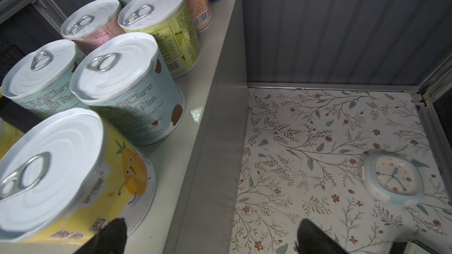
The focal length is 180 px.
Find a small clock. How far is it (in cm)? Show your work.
Location: (391, 176)
Edge pixels: (387, 201), (399, 157)
Apparent span = √((399 − 387)² + (201 − 157)²) = 46 px
Physical span ≈ 10.2 cm
Distance = focal length × physical span / apparent span = 180 × 10.2 / 46 = 39.9 cm
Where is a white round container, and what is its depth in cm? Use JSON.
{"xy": [122, 82], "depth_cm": 12.7}
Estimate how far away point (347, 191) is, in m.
0.414
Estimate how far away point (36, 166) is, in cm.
10.2
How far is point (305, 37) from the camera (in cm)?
49.6
